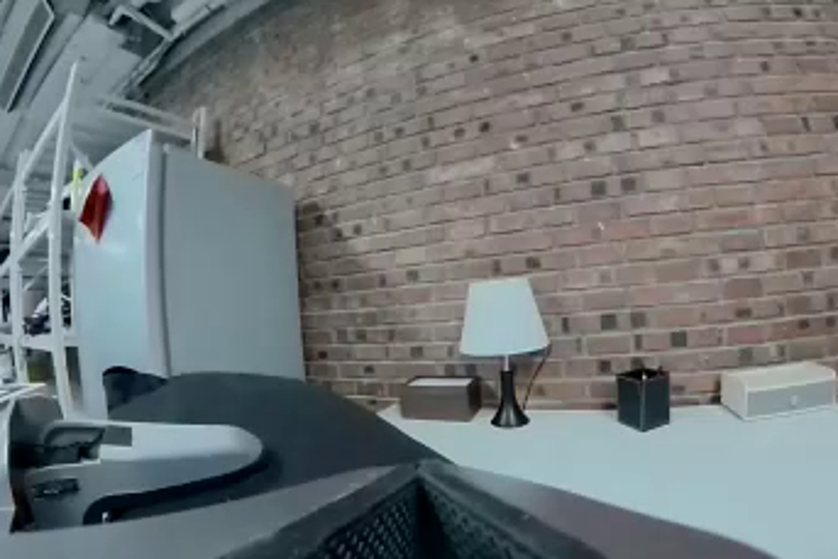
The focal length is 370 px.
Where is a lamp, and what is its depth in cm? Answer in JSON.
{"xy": [504, 325], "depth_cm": 82.1}
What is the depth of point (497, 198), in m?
1.035
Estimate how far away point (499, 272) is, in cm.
103.3
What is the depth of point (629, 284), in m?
0.887
